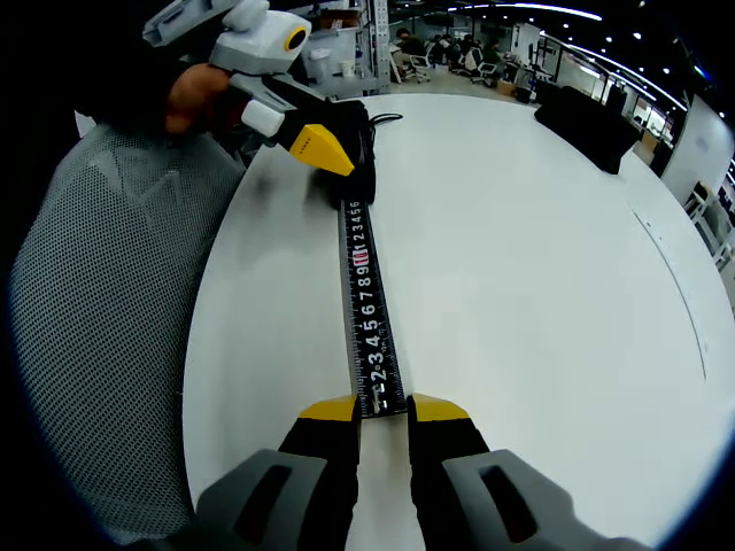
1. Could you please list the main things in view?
Tape measure, white table, two grippers, mesh chair, black object, people, office chairs, shelving
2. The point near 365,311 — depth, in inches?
6
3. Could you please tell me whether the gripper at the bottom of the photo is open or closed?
It is mostly closed, with its fingers gripping the end of the tape measure.
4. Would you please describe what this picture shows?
A gripper with yellow-tipped fingers holds the end of a black tape measure stretched over a white table, while another gripper device is at the tape's far end and people sit in a workspace in the background.
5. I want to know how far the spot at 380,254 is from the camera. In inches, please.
7
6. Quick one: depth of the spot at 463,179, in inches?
9
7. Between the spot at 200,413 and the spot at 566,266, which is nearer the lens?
spot at 200,413
